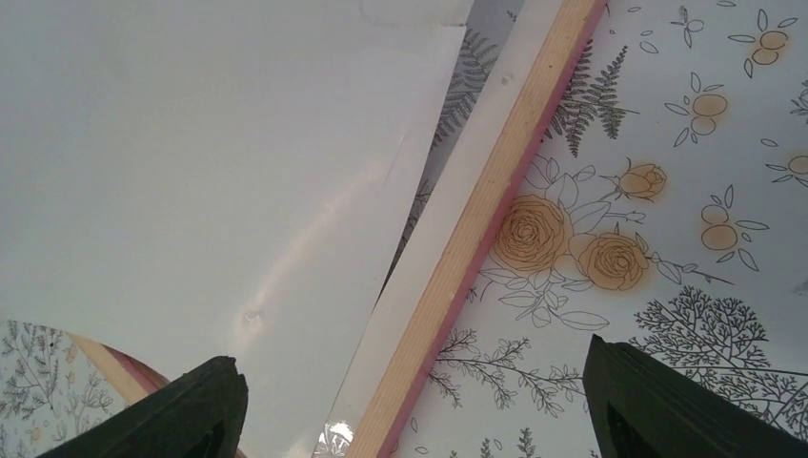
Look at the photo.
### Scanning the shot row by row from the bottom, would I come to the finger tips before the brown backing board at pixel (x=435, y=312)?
Yes.

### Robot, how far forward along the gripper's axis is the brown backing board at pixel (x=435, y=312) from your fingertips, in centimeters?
Along the tool axis, the brown backing board at pixel (x=435, y=312) sits beyond the tool tip by 9.0 cm.

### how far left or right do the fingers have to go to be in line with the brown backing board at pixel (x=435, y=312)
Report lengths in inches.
The side offset from the fingertips to the brown backing board at pixel (x=435, y=312) works out to 0.4 in to the right.

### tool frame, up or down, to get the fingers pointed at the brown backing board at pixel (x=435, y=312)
In the gripper's frame, pointing straight at the brown backing board at pixel (x=435, y=312) requires the gripper to move down.

